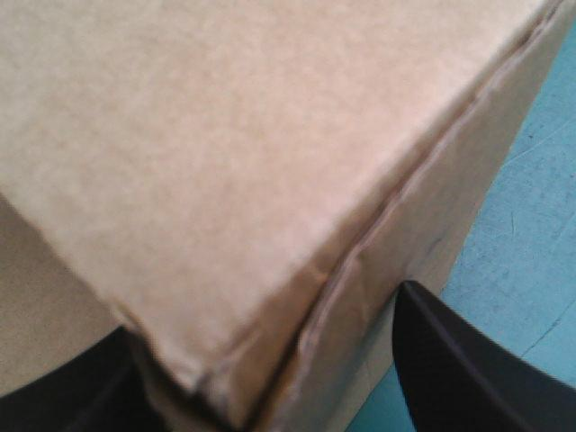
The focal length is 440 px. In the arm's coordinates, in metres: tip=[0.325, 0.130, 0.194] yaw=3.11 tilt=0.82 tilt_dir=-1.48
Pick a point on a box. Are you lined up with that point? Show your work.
Box: at (253, 180)
Spot straight below the gripper: (291, 312)
Offset right in the picture ≈ -0.001 m
Offset up in the picture ≈ 0.013 m
Picture right, in the arm's axes = (cos(yaw), sin(yaw)) = (cos(3.11), sin(3.11)) = (-1.000, 0.032)
Picture up, in the arm's axes = (-sin(yaw), cos(yaw)) = (-0.032, -1.000)
Move = offset right * picture right + offset up * picture up = -0.001 * (-1.000, 0.032) + 0.013 * (-0.032, -1.000) = (0.001, -0.013) m
Goal = tip + move = (0.325, 0.130) + (0.001, -0.013) = (0.326, 0.117) m
Distance to move = sqrt(0.001^2 + (-0.013)^2) = 0.013 m
Lined up (within 0.02 m)? 0.013 < 0.02, so yes
